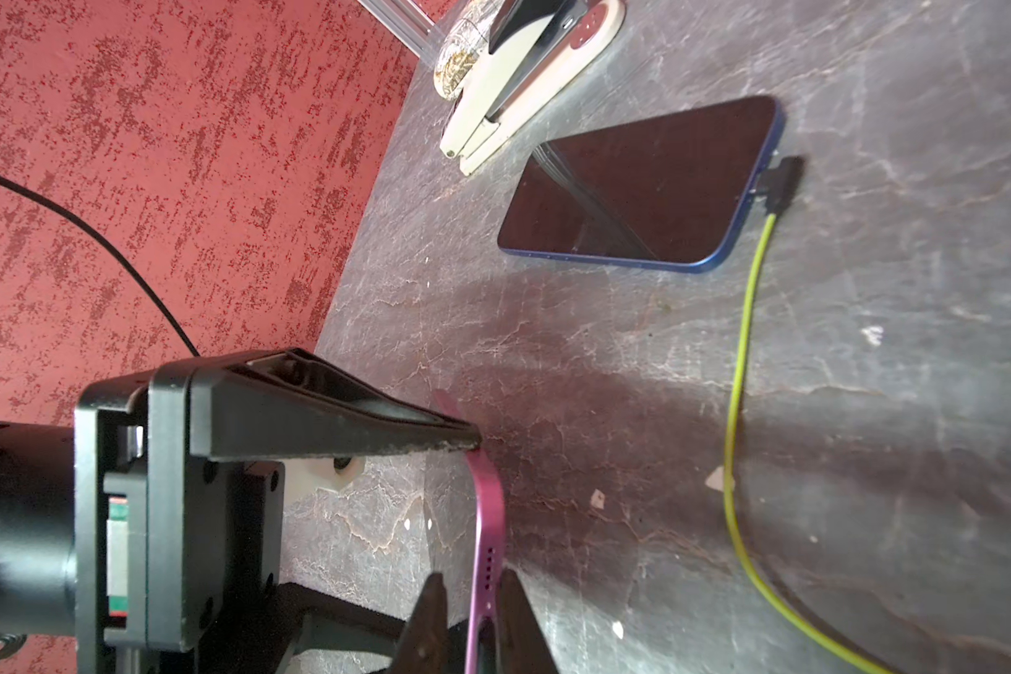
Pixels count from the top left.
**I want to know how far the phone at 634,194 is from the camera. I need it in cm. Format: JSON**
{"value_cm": 20.2}

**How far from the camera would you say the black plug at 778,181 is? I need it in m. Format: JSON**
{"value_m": 0.154}

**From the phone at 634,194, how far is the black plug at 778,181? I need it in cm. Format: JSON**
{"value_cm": 6.1}

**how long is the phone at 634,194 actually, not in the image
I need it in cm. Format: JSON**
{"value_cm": 14.6}

